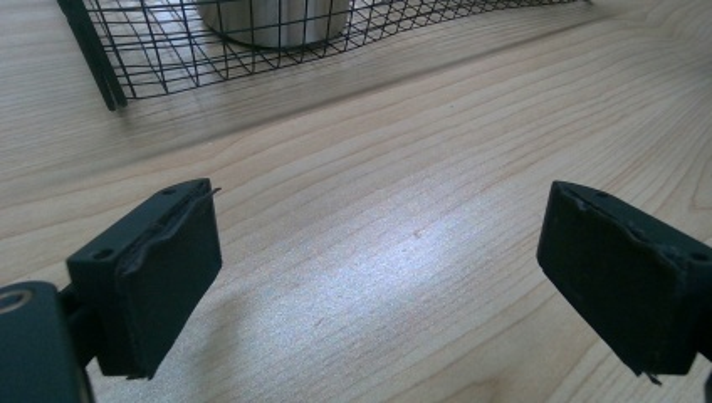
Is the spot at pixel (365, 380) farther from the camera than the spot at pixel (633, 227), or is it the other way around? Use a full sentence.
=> Measured from the camera, the farther of the spot at pixel (365, 380) and the spot at pixel (633, 227) is the spot at pixel (365, 380).
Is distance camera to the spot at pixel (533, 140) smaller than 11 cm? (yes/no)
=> no
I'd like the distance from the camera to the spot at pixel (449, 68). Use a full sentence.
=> Along the camera's viewing axis, the spot at pixel (449, 68) is 21.4 cm out.
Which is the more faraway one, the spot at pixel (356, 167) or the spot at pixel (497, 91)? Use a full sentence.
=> Depth comparison of the spot at pixel (356, 167) and the spot at pixel (497, 91): the farther is the spot at pixel (497, 91).
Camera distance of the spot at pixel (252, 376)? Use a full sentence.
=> In camera coordinates, the spot at pixel (252, 376) has a depth of 10.5 cm.
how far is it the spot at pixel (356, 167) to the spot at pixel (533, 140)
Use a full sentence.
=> From the spot at pixel (356, 167) to the spot at pixel (533, 140) it is 9.5 cm.
